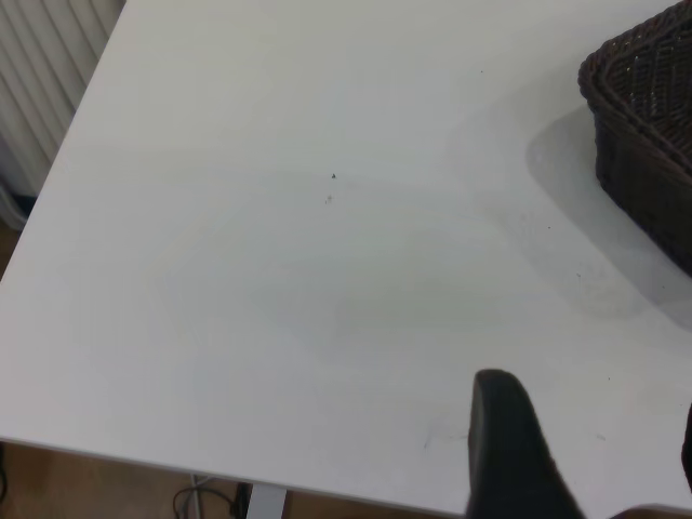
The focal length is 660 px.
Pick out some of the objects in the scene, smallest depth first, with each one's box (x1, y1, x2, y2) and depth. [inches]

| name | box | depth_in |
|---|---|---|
| dark brown wicker basket | [578, 0, 692, 275] | 19.6 |
| white radiator | [0, 0, 124, 196] | 30.6 |

